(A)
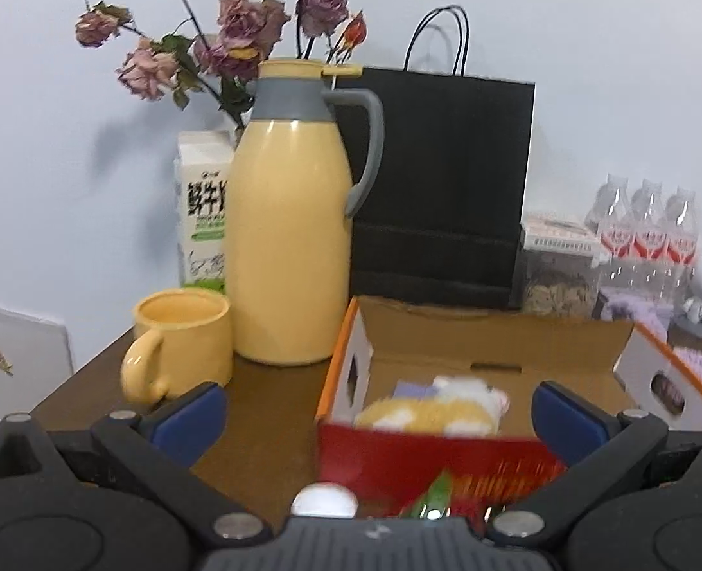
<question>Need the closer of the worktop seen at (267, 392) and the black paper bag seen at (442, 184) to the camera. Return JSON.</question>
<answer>{"result": "worktop"}</answer>
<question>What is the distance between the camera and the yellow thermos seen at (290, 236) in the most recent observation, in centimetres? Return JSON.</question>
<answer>{"result_cm": 46.1}</answer>
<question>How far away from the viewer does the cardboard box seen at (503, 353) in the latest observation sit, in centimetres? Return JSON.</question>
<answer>{"result_cm": 50.5}</answer>
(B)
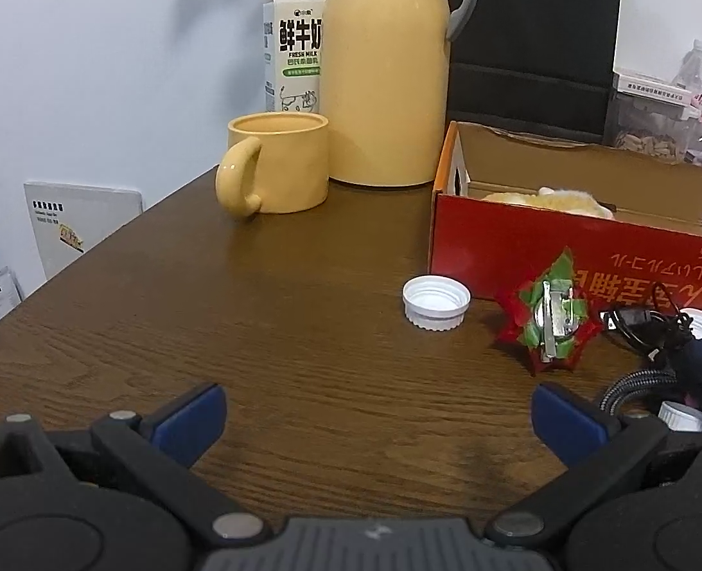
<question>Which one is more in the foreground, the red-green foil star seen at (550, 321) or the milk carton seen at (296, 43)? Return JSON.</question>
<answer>{"result": "red-green foil star"}</answer>
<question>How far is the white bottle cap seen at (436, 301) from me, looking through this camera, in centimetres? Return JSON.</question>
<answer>{"result_cm": 28.0}</answer>
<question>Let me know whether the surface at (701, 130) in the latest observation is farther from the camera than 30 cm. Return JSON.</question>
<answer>{"result": true}</answer>
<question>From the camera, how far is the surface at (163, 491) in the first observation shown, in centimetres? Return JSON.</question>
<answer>{"result_cm": 7.0}</answer>
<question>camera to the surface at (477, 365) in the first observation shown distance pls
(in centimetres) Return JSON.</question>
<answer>{"result_cm": 51.1}</answer>
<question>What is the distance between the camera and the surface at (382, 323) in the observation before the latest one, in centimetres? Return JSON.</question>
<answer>{"result_cm": 50.8}</answer>
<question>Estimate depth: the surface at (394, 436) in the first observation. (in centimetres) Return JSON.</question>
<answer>{"result_cm": 28.8}</answer>
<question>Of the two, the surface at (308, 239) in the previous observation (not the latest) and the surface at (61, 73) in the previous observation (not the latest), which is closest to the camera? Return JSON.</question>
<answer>{"result": "surface at (308, 239) in the previous observation (not the latest)"}</answer>
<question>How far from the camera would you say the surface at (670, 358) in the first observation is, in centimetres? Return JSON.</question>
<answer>{"result_cm": 39.6}</answer>
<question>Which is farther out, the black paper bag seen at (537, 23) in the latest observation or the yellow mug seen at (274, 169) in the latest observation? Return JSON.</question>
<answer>{"result": "black paper bag"}</answer>
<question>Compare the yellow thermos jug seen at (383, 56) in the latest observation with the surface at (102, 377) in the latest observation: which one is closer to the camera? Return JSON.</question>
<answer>{"result": "surface at (102, 377) in the latest observation"}</answer>
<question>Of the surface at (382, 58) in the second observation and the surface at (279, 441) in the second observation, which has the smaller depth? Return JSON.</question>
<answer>{"result": "surface at (279, 441) in the second observation"}</answer>
